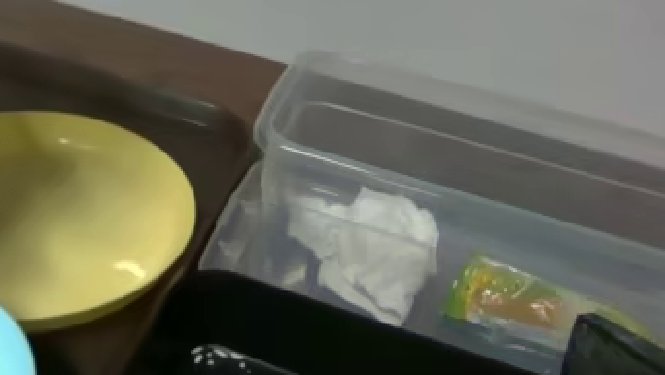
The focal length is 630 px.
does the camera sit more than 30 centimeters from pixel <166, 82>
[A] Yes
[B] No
[A]
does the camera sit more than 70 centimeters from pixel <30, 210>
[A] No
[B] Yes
[A]
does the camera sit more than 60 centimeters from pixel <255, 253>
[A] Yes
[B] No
[B]
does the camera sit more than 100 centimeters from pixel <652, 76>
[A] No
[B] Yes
[A]
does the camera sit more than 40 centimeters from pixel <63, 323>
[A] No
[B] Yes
[A]
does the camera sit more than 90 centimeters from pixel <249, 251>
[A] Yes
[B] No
[B]
